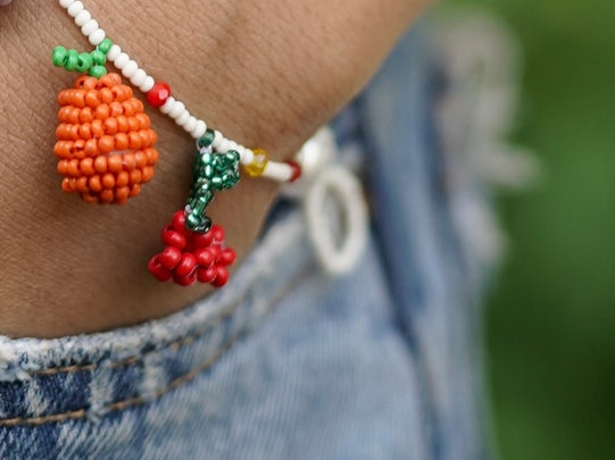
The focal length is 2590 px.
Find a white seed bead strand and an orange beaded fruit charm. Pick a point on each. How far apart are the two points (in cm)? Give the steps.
White seed bead strand: pixel (117, 50), depth ≈ 31.7 cm
Orange beaded fruit charm: pixel (104, 141), depth ≈ 31.0 cm
Offset across the image ≈ 1.1 cm
Depth offset = 31.7 - 31.0 = 0.7 cm
Distance = √(offset across the image² + depth offset²) = √(1.1² + 0.7²) = 1.3 cm
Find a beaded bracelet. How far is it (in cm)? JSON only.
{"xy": [99, 85], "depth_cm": 31.3}
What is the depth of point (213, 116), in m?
0.323
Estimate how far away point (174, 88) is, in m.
0.321
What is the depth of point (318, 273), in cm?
36.3
